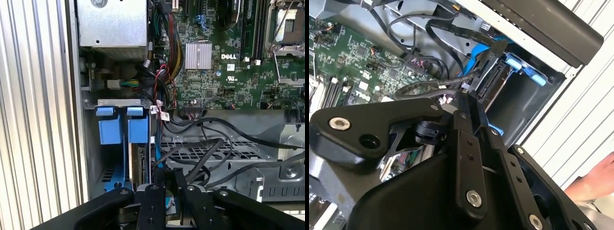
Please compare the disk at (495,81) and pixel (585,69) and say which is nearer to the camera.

the disk at (495,81)

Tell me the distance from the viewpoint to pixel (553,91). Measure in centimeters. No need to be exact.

20 centimetres

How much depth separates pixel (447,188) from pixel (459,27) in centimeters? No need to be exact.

9 centimetres

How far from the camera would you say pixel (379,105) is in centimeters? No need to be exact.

9 centimetres

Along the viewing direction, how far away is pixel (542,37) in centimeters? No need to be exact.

17 centimetres

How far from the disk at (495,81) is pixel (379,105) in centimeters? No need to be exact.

14 centimetres

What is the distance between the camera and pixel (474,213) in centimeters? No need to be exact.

6 centimetres

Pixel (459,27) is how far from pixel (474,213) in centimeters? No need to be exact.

15 centimetres

